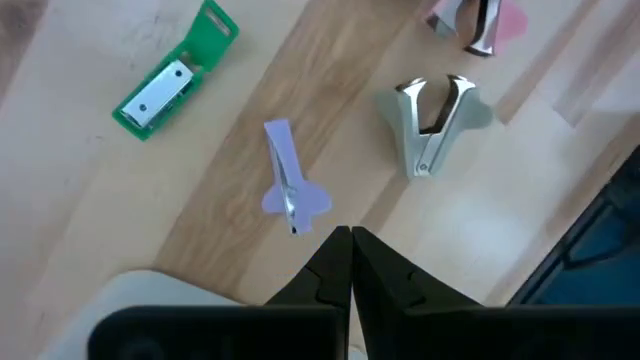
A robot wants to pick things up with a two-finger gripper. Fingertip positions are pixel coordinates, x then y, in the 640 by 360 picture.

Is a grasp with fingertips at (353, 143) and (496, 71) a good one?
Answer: Yes

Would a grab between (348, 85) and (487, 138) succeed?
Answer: Yes

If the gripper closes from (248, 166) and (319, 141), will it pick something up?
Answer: Yes

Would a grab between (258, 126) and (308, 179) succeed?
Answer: No

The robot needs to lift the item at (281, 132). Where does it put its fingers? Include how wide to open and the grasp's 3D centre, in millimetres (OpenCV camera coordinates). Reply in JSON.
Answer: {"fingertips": [[253, 172], [333, 154]], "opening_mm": 41, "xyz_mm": [-14, -10, 165]}

